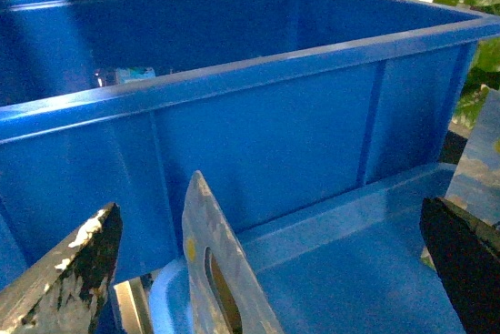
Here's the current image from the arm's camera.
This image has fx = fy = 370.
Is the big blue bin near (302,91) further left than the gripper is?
No.
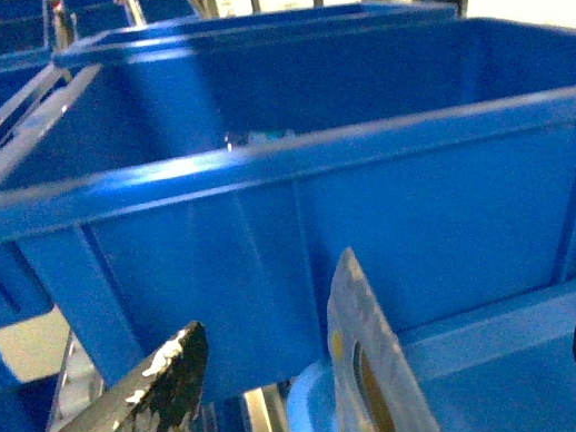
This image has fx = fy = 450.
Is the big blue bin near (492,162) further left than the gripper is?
No.
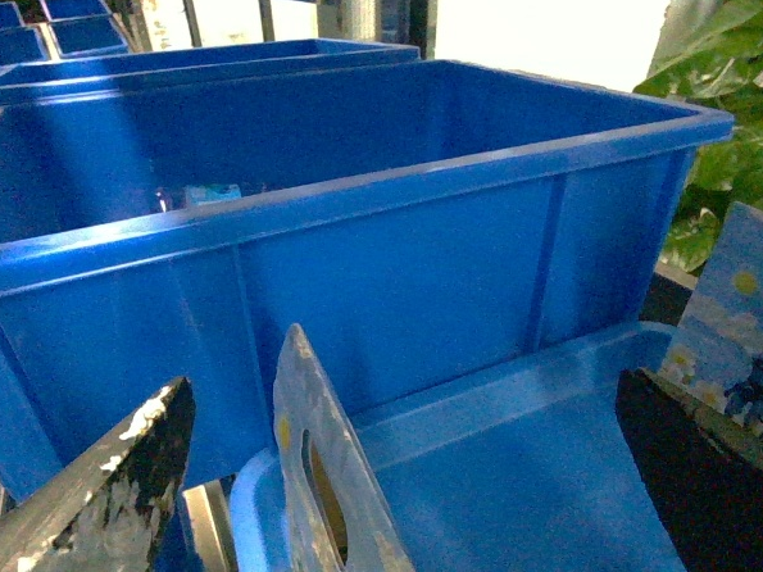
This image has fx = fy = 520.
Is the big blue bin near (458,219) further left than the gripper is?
No.
